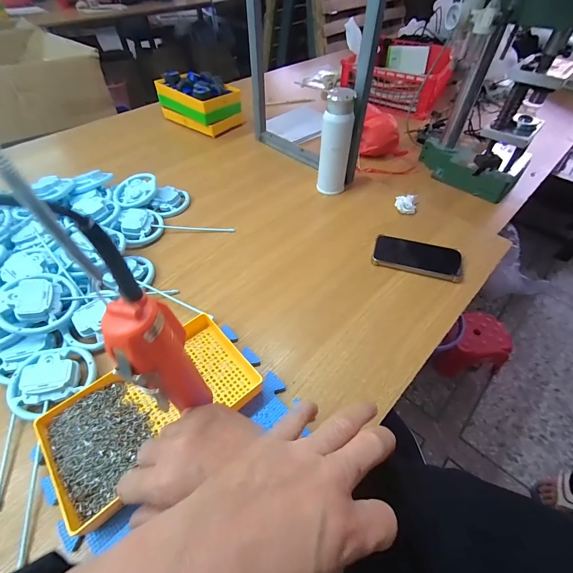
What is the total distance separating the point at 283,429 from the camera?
197 millimetres

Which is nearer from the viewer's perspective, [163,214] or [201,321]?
[201,321]

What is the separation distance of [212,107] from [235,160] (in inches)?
7.20

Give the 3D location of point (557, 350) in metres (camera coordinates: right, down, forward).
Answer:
(1.259, 0.297, 1.418)

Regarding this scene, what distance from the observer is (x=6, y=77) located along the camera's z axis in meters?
1.077

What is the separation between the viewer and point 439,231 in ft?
2.231

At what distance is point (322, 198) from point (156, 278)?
0.440m

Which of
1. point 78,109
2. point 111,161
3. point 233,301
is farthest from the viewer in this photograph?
point 78,109

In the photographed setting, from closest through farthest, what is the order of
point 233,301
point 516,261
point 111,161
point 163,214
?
point 233,301
point 163,214
point 111,161
point 516,261

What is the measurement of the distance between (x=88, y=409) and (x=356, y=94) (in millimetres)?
720

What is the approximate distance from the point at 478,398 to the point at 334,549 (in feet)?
4.492

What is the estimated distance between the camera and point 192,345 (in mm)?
458

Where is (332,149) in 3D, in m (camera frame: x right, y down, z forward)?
(0.104, -0.309, 0.689)

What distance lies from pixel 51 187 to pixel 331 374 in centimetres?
66.4

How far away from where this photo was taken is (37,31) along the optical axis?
4.876ft

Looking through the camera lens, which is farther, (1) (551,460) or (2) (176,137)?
(1) (551,460)

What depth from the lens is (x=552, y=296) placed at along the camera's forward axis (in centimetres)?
161.0

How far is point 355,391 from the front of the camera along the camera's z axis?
1.432ft

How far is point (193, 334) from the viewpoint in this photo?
0.469m

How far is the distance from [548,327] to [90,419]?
1.886 metres

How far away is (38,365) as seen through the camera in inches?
16.66

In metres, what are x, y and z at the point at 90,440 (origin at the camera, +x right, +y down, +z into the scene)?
(-0.230, 0.181, 0.357)

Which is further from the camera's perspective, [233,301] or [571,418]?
[571,418]
